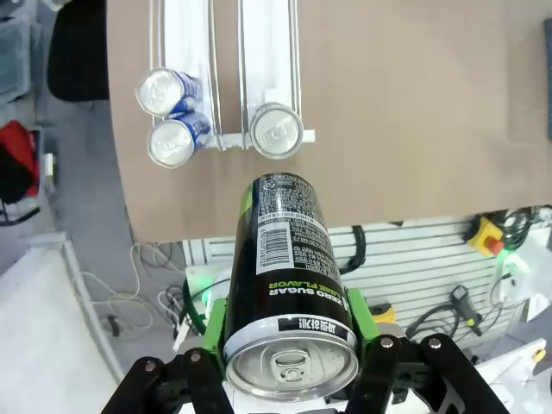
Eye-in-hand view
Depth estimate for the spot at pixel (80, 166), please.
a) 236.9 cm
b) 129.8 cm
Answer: b
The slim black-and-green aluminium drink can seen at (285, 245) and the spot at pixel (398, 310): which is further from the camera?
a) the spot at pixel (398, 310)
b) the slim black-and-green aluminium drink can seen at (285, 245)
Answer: a
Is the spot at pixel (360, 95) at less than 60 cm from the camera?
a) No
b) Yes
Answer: b
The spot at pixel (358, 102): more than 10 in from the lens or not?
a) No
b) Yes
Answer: b
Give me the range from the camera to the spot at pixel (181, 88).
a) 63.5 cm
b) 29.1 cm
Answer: b
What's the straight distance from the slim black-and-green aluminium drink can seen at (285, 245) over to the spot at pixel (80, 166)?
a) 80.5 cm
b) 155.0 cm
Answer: b
